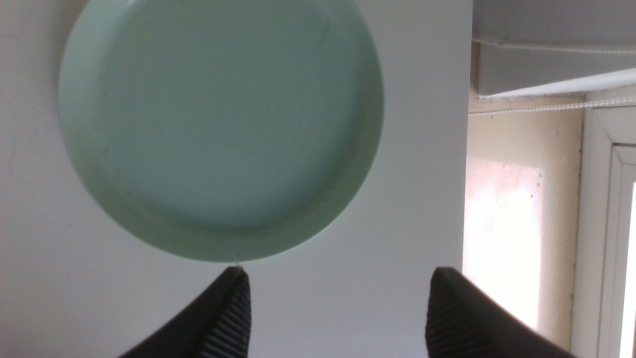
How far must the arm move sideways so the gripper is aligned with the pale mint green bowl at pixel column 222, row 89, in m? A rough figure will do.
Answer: Best guess: 0.06 metres left.
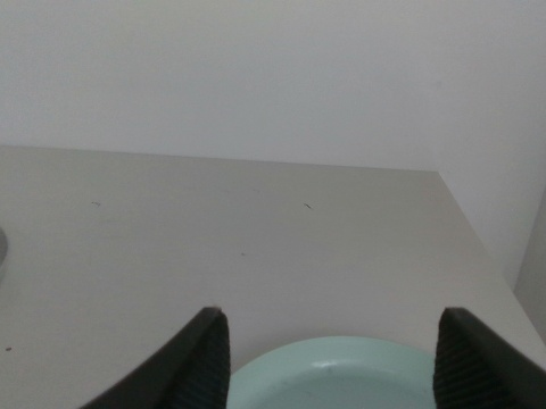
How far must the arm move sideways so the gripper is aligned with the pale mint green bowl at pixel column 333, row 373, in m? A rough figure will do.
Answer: Best guess: 0.01 metres right.
